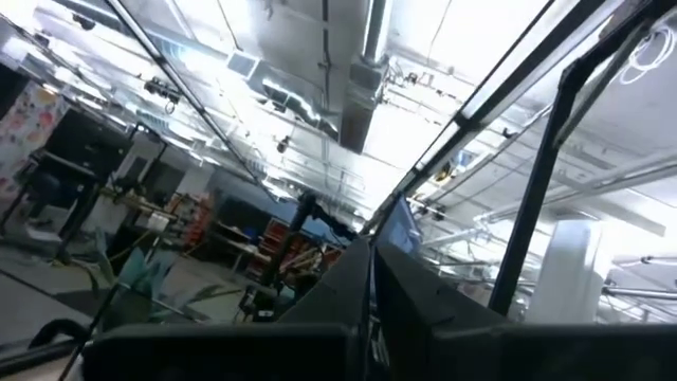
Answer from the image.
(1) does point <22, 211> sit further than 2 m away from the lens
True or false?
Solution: true
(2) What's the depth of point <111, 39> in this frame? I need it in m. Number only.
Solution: 3.37
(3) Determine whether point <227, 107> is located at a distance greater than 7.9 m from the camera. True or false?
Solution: false
